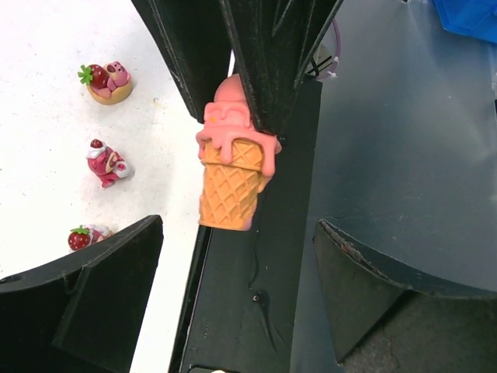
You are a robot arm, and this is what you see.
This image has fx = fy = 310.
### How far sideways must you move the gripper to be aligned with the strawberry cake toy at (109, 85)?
Best guess: 19.1 cm left.

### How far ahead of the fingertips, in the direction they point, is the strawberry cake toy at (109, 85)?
Looks like 29.6 cm.

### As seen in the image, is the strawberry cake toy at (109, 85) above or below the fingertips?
In the image, the strawberry cake toy at (109, 85) is above the fingertips.

